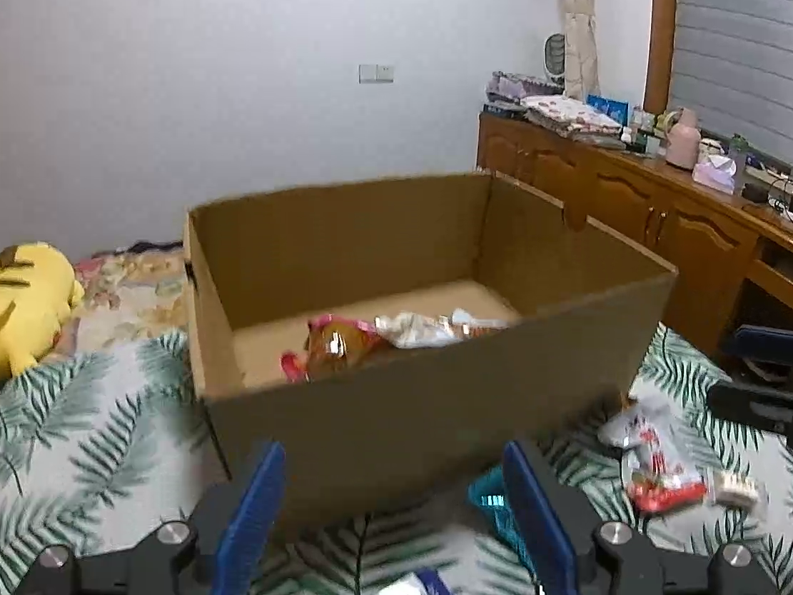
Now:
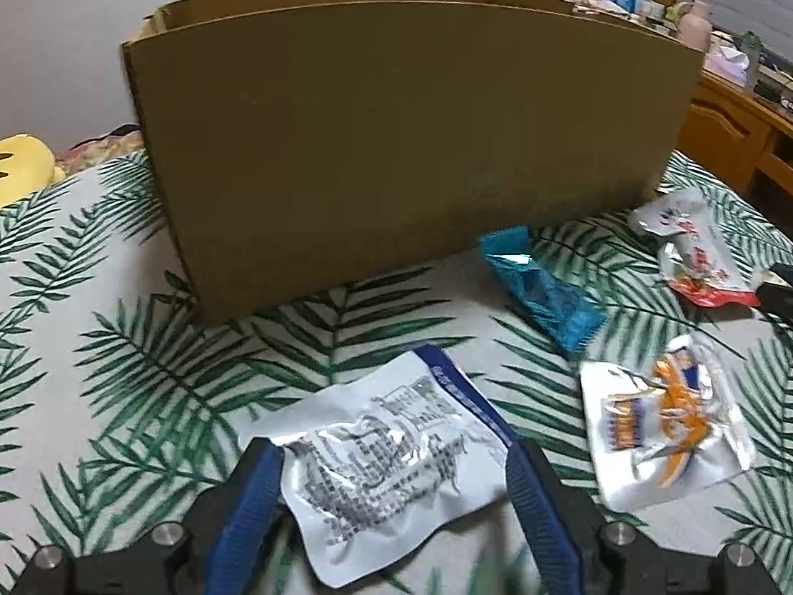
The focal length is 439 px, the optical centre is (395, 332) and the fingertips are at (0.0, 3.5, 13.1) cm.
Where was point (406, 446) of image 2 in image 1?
out of view
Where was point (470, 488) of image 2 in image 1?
out of view
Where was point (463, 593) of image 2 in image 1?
out of view
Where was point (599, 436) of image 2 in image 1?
out of view
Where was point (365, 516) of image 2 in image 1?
out of view
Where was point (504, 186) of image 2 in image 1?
[488, 433]
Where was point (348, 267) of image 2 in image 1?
[368, 495]
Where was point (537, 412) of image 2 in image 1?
out of view
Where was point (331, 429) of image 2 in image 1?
out of view
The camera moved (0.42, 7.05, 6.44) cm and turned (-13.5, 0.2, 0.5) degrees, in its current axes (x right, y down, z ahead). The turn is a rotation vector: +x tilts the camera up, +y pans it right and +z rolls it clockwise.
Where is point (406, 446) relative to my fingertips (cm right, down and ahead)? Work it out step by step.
Same point in image 1: out of view, so can't triangulate
Depth by eye: about 13.5 cm
Right of the camera = (x - centre x) * depth / focal length = (406 - 395) * 13.5 / 439 = 0.3 cm
Down from the camera = (y - centre y) * depth / focal length = (446 - 332) * 13.5 / 439 = 3.5 cm
Offset = (right, down, depth) - fingertips = (0.3, 3.5, 13.5) - (0.0, 3.5, 13.1) = (0.3, 0.0, 0.4) cm
Would the fingertips close on that exact spot? yes
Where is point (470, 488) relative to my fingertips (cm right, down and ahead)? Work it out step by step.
Same point in image 1: out of view, so can't triangulate
Depth by eye: about 13.0 cm
Right of the camera: about 2.3 cm
Down from the camera: about 4.9 cm
Offset = (right, down, depth) - fingertips = (2.3, 4.9, 13.0) - (0.0, 3.5, 13.1) = (2.3, 1.4, -0.1) cm
Would the fingertips close on that exact spot? maybe
